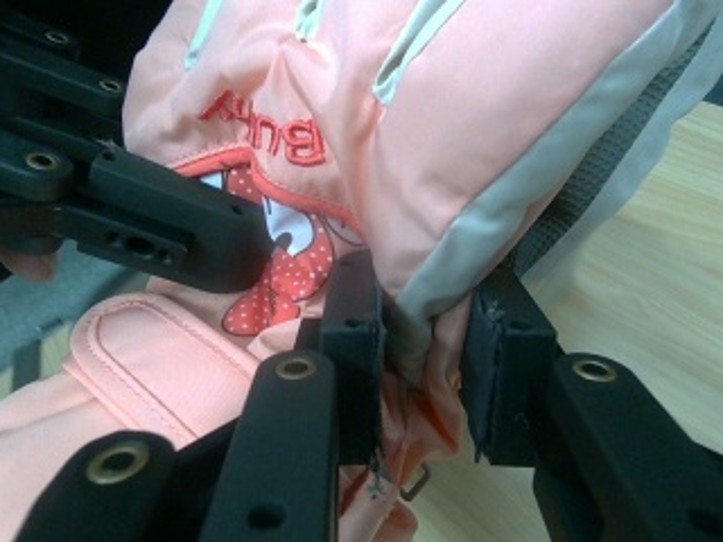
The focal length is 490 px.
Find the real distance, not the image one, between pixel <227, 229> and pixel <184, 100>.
31 mm
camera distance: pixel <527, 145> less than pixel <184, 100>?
yep
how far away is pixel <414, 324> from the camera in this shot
91 mm
